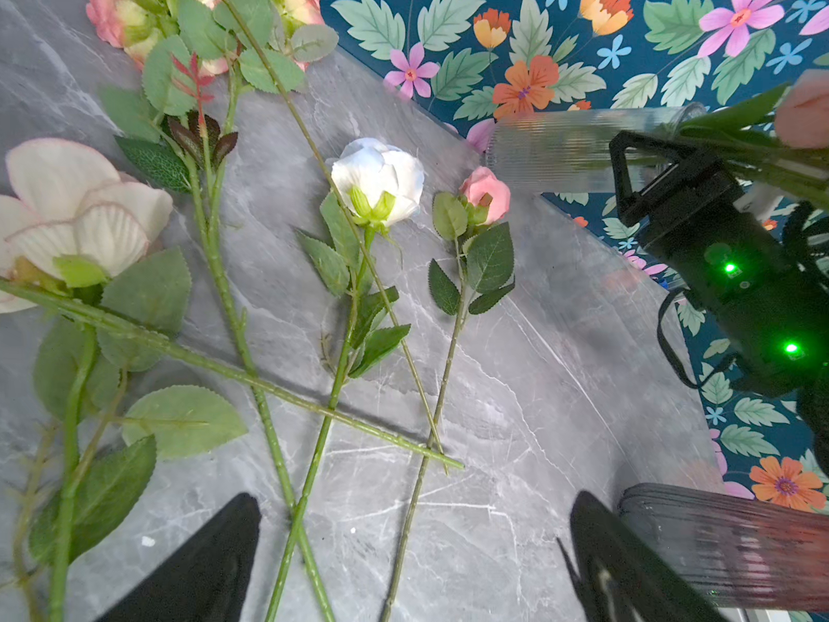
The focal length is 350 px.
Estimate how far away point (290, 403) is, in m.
0.22
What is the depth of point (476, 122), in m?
0.44
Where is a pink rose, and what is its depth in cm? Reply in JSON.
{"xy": [480, 185], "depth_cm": 35.8}
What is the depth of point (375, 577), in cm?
22.0
